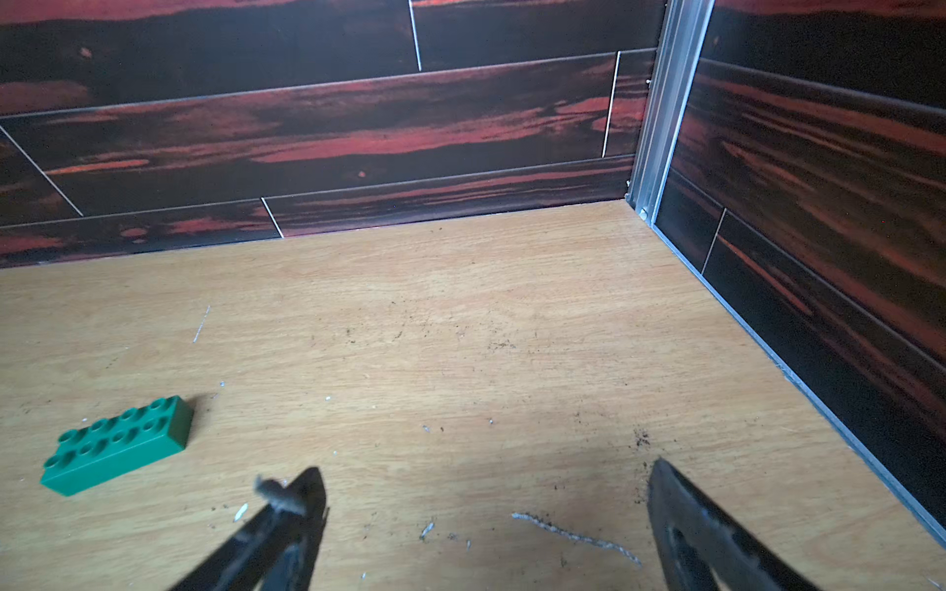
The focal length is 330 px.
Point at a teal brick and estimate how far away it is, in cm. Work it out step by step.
Pixel: (100, 452)
Edge pixels: (105, 419), (126, 472)
Apparent size = sqrt((126 - 105)**2 + (472 - 419)**2) = 57 px
Physical size ~ 3.9 cm
Depth = focal length * physical size / apparent size = 330 * 3.9 / 57 = 22.6 cm
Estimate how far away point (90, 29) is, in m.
0.33
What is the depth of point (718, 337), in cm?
26.7
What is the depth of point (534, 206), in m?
0.47
